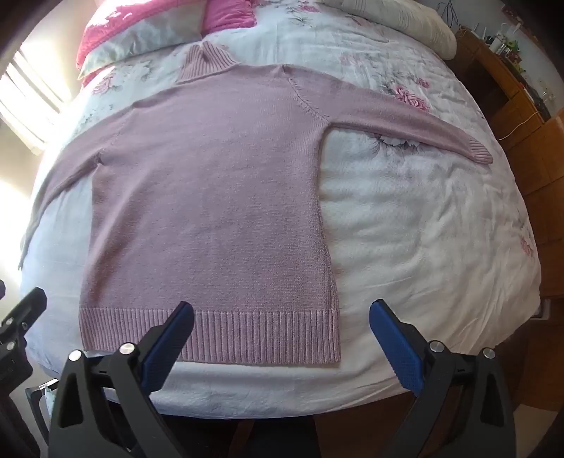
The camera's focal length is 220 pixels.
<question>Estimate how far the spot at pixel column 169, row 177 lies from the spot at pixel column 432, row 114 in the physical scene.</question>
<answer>613 mm</answer>
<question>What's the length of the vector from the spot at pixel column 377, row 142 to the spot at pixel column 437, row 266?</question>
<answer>247 mm</answer>
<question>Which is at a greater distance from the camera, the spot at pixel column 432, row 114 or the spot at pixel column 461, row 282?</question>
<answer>the spot at pixel column 432, row 114</answer>
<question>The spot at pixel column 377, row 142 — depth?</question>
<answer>343 mm</answer>
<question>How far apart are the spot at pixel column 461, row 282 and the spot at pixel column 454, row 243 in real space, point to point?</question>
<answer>73 mm</answer>
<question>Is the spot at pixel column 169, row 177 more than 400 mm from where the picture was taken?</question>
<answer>no</answer>
